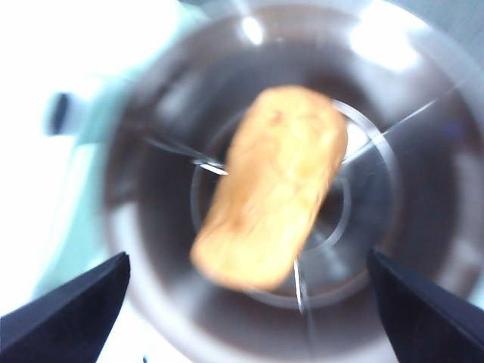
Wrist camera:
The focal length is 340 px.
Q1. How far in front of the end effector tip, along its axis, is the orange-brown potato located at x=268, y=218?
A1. Approx. 15 millimeters.

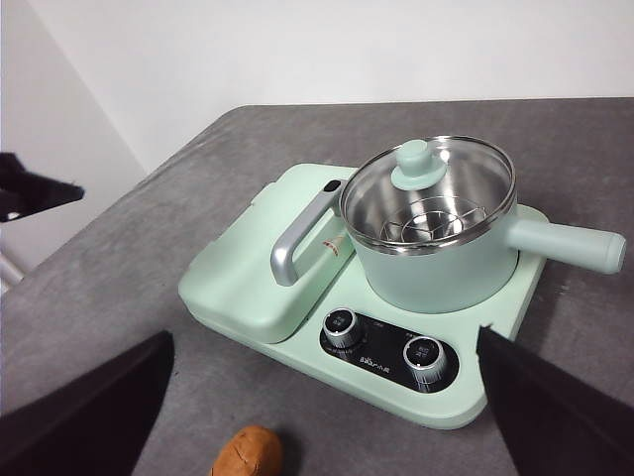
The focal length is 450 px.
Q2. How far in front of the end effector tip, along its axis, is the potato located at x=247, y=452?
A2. Approx. 183 millimeters.

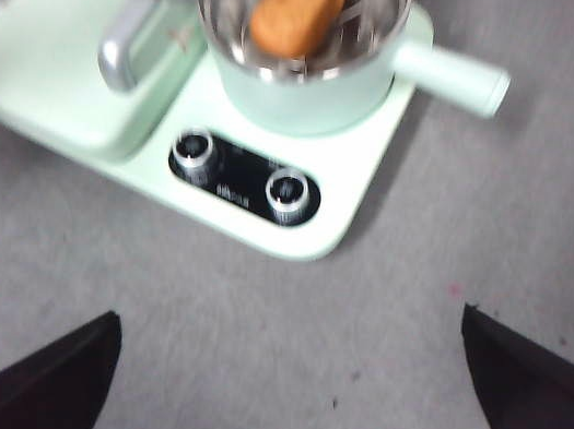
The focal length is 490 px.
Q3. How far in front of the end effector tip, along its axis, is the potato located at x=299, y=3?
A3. Approx. 277 millimeters.

